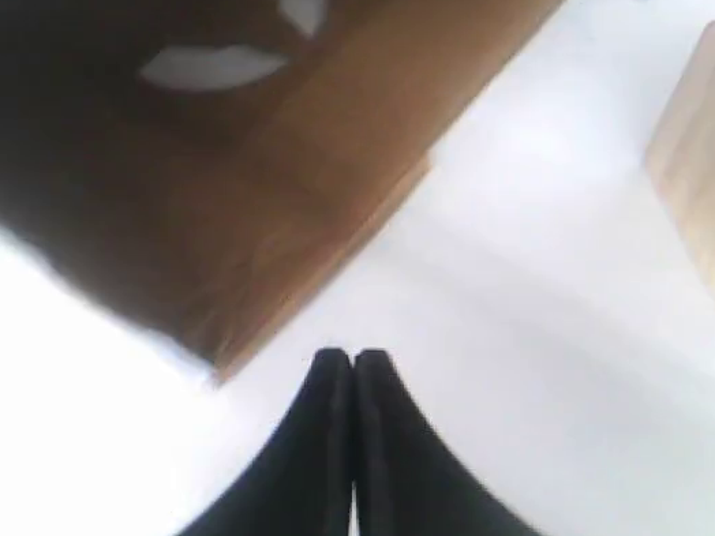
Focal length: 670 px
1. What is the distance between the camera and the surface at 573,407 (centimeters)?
18.8 centimeters
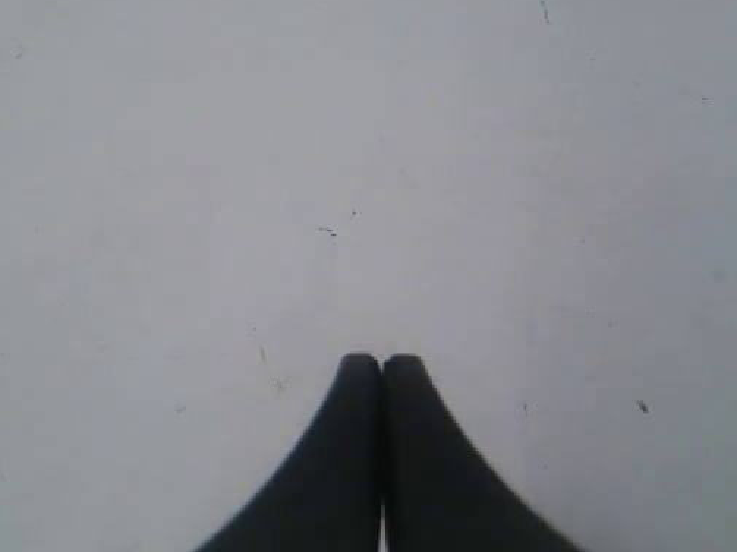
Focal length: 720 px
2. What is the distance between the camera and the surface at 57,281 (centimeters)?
31.1 centimeters
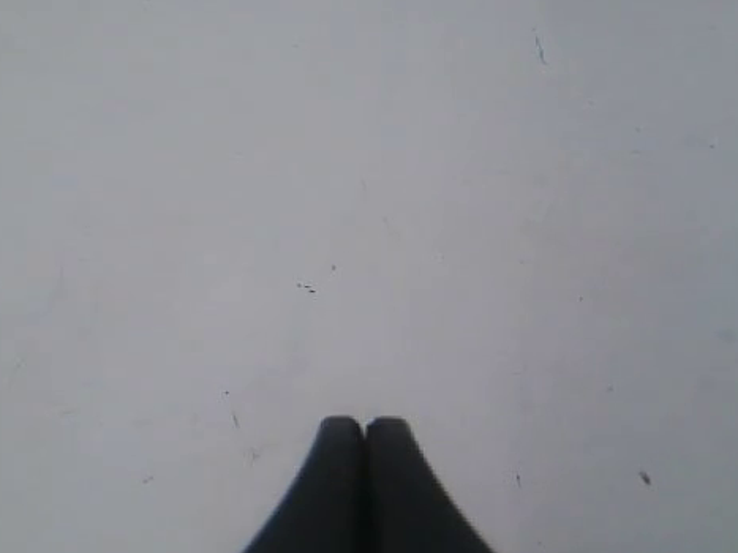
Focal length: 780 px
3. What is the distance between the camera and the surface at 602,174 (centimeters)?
36.6 centimeters
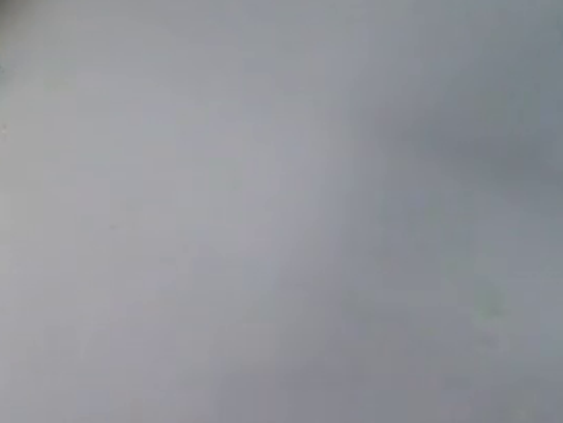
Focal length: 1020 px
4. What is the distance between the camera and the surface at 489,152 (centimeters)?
16.0 centimeters
